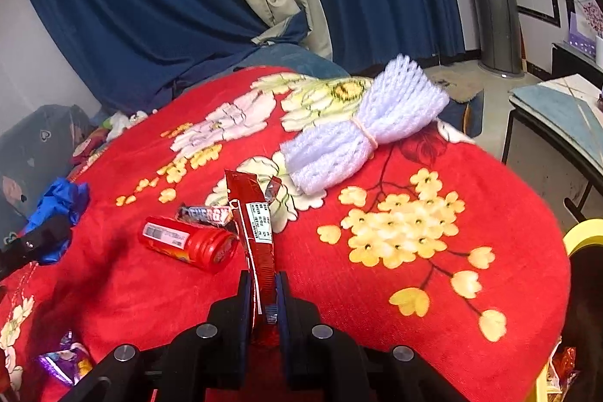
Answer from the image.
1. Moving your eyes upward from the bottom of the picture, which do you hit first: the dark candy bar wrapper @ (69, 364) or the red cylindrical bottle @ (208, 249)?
the dark candy bar wrapper
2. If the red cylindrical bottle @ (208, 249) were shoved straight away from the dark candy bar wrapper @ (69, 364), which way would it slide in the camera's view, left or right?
right
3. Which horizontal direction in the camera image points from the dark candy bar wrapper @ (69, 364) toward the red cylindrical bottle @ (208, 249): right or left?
right
